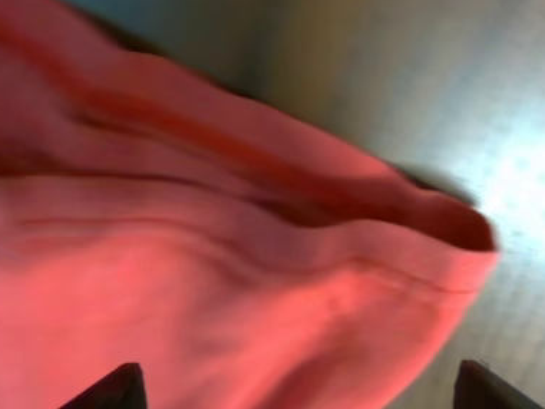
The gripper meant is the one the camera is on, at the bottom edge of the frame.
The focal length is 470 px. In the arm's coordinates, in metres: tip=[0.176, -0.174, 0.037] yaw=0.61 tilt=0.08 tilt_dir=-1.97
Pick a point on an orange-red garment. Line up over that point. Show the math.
Orange-red garment: pixel (105, 218)
Where the gripper would land: (307, 279)
Error right in the picture ≈ -0.059 m
Error up in the picture ≈ 0.015 m
Picture right, in the arm's axes = (cos(yaw), sin(yaw)) = (cos(0.61), sin(0.61)) = (0.820, 0.573)
Picture up, in the arm's axes = (-sin(yaw), cos(yaw)) = (-0.573, 0.820)
Move = error right × picture right + error up × picture up = -0.059 × (0.820, 0.573) + 0.015 × (-0.573, 0.820) = (-0.057, -0.022) m
Goal = tip + move = (0.176, -0.174) + (-0.057, -0.022) = (0.119, -0.196) m
Length of the move = √((-0.057)² + (-0.022)²) = 0.061 m
Lined up before moving (within 0.02 m)? 0.061 ≥ 0.02, so no
